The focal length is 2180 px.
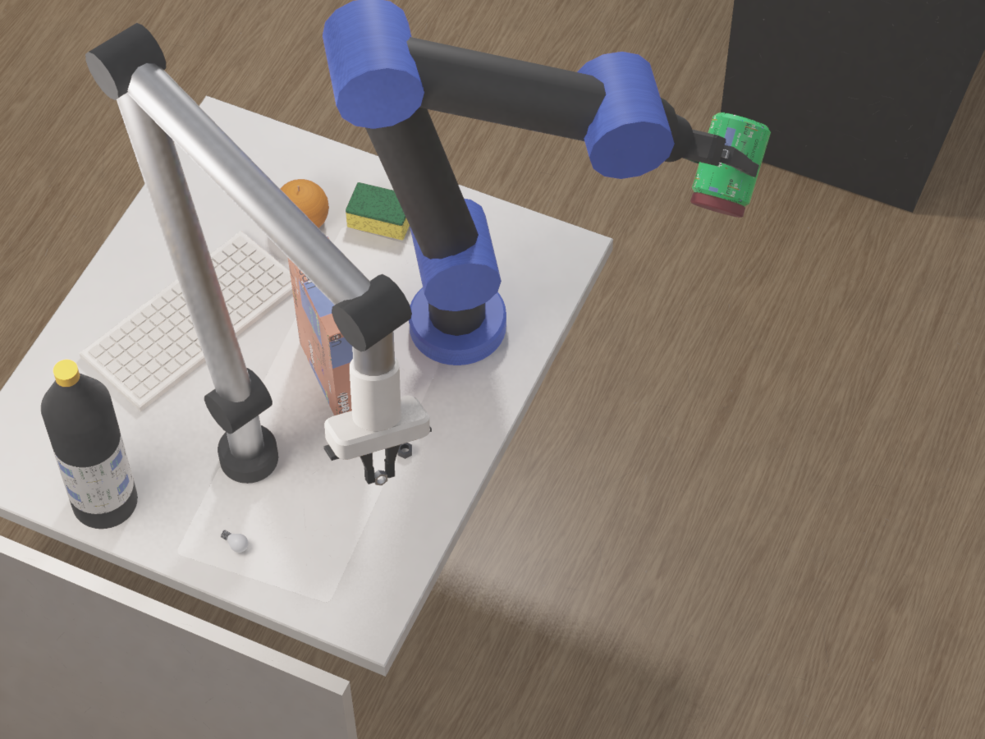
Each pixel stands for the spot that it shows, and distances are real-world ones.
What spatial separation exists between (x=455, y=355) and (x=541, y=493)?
2.311 ft

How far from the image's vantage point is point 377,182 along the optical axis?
3211mm

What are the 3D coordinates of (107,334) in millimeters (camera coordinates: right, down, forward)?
(-538, -49, 3043)

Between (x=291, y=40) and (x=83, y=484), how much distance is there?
165.1 centimetres

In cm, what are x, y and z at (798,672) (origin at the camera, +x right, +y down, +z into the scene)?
(48.6, 48.1, 346.5)

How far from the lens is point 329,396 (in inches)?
116.50

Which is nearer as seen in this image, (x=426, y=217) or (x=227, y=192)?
(x=227, y=192)

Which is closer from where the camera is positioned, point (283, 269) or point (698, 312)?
point (283, 269)

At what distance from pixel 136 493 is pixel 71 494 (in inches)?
3.99

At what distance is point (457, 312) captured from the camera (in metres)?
2.967

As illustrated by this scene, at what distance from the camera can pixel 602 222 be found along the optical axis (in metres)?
3.977

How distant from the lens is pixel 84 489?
2.801 metres

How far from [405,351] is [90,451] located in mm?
510

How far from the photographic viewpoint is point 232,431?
280.4cm

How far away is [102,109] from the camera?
413.8 centimetres

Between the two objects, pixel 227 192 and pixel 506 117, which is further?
pixel 506 117

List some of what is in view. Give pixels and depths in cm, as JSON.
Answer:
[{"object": "jar", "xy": [726, 179], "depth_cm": 284.3}, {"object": "bottle", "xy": [89, 447], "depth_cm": 272.1}]

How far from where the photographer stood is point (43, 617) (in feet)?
9.207
